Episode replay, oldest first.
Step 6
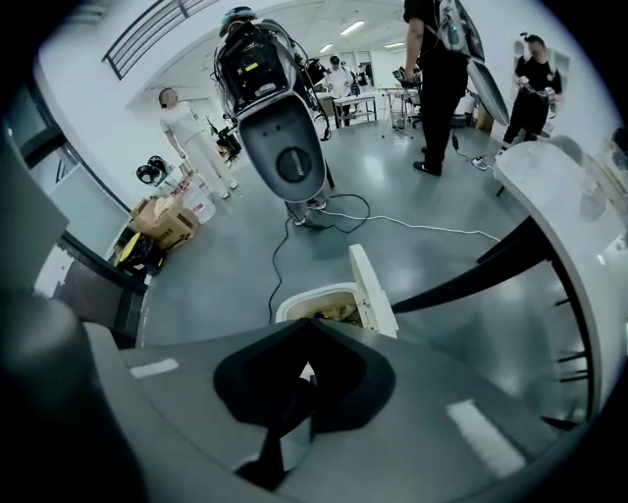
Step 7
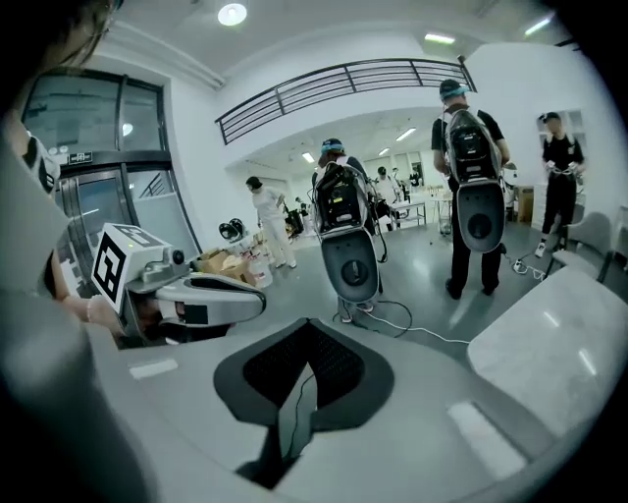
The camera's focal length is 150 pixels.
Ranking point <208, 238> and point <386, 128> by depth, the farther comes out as point <386, 128>.
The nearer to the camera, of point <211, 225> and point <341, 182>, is point <341, 182>.
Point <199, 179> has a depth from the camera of 7.7 feet.
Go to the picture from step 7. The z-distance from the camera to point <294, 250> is 11.9 feet.
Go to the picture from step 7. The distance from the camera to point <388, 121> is 8.2 feet.
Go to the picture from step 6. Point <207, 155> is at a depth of 5.2 feet.
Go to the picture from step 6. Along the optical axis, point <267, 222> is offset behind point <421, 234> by 1.7 feet.
